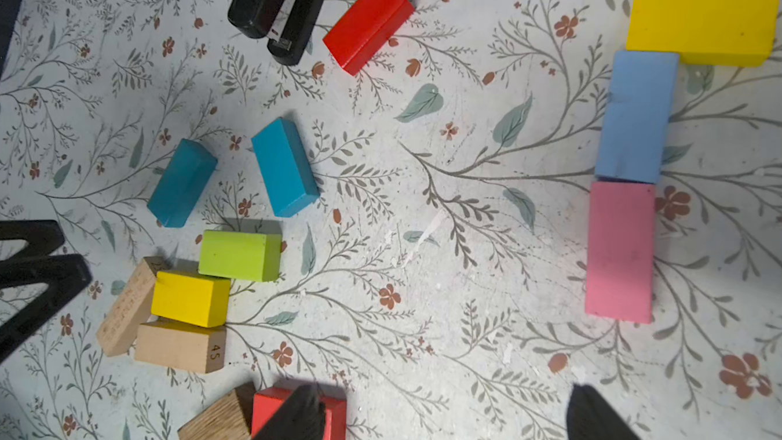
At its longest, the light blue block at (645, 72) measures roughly 6 centimetres.
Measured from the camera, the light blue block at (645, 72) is 19 centimetres away.
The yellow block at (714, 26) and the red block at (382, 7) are 19 centimetres apart.
